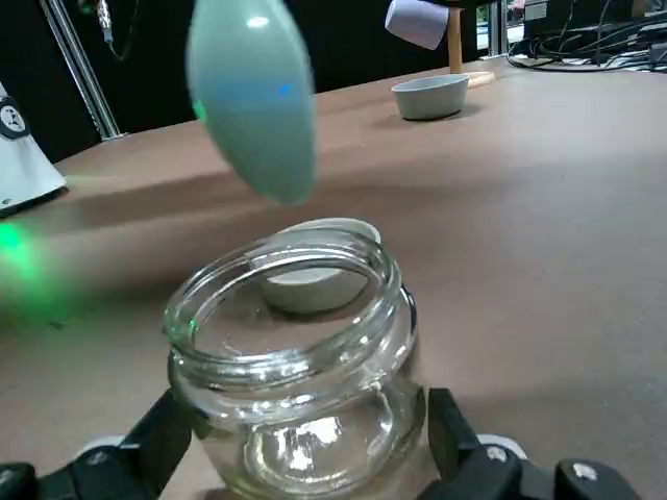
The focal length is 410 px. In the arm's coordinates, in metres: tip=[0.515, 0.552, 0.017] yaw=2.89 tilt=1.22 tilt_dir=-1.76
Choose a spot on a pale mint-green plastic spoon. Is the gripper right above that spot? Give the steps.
Pale mint-green plastic spoon: at (252, 99)
Going straight down, the gripper lands at: (312, 392)
Gap right in the picture ≈ -0.011 m
Gap up in the picture ≈ 0.084 m
Picture right, in the arm's axes = (cos(yaw), sin(yaw)) = (cos(2.89), sin(2.89)) = (-0.969, 0.249)
Picture up, in the arm's axes = (-sin(yaw), cos(yaw)) = (-0.249, -0.969)
Move = gap right × picture right + gap up × picture up = -0.011 × (-0.969, 0.249) + 0.084 × (-0.249, -0.969) = (-0.010, -0.084) m
Goal = tip + move = (0.515, 0.552) + (-0.010, -0.084) = (0.505, 0.468) m
Distance to move = √((-0.010)² + (-0.084)²) = 0.085 m
Lined up (within 0.02 m)? 0.085 ≥ 0.02, so no
